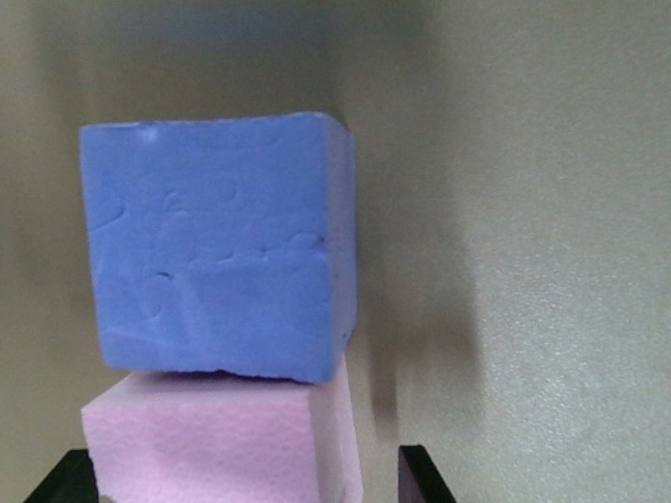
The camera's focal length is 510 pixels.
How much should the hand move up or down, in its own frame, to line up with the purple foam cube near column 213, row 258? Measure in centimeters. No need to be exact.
7 up
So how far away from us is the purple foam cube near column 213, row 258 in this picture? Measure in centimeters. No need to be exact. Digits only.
12
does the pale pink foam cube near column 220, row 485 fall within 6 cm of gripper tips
Yep
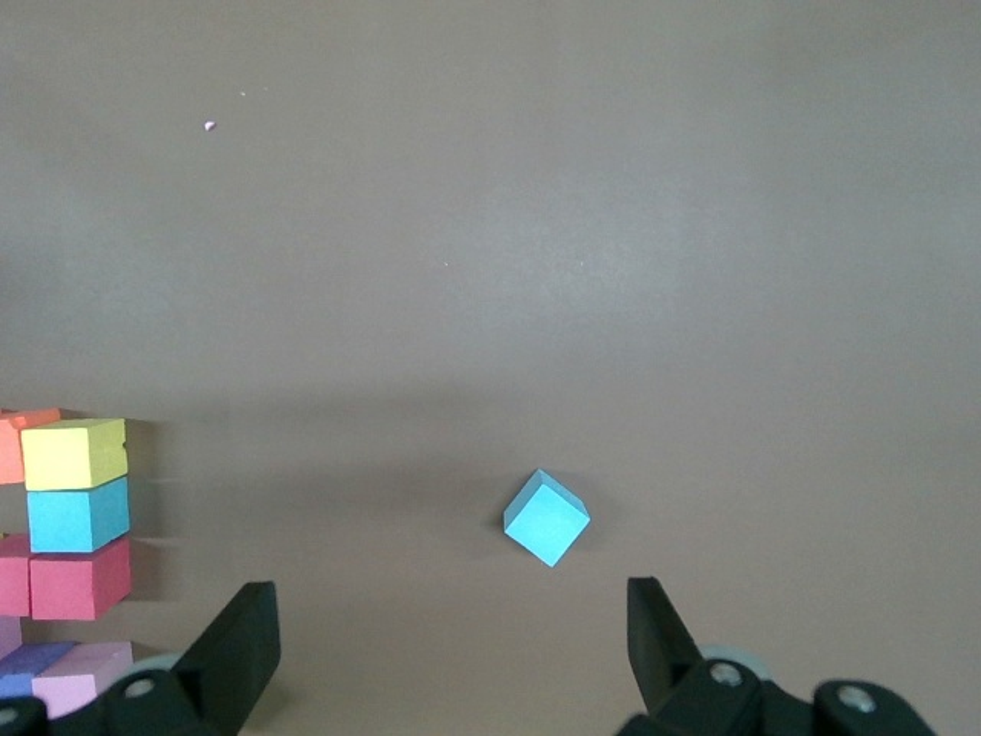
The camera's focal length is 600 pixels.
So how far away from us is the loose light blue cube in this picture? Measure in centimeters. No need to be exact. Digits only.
56
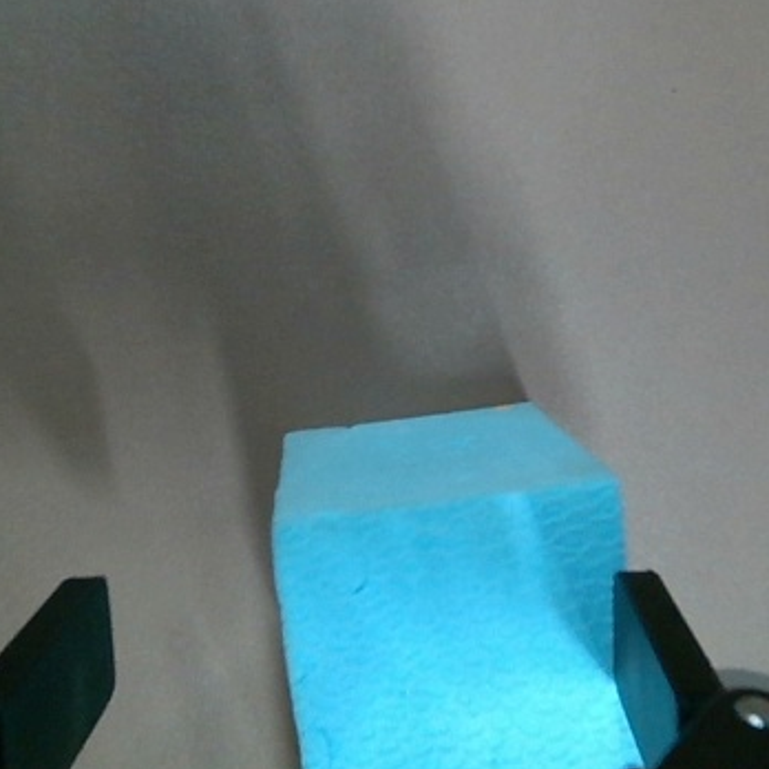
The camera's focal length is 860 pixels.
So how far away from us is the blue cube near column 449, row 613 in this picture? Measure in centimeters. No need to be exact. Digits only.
14
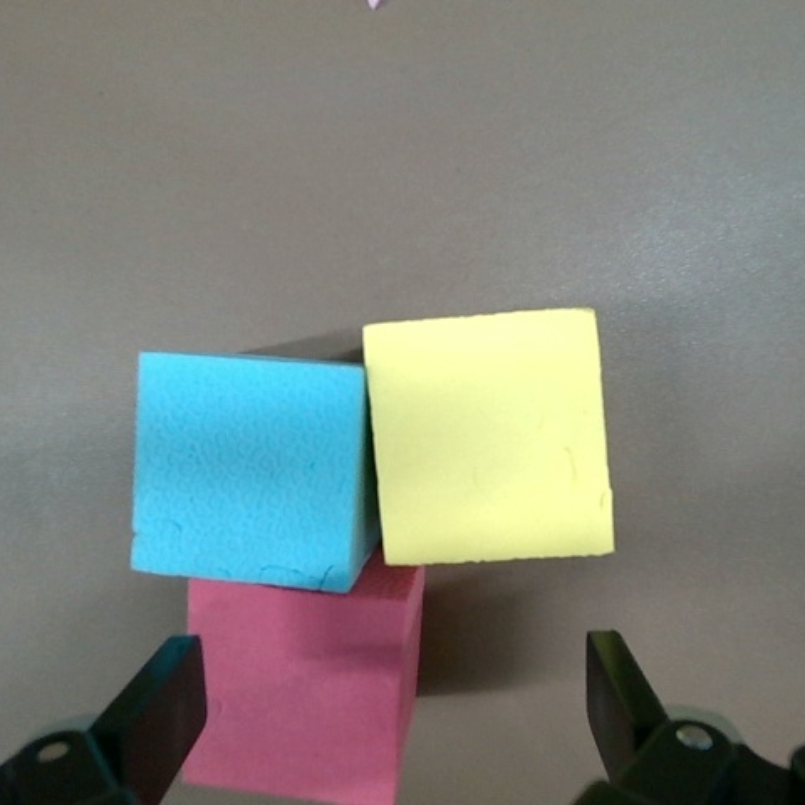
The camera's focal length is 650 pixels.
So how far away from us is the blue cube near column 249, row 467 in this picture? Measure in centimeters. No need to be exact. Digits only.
16
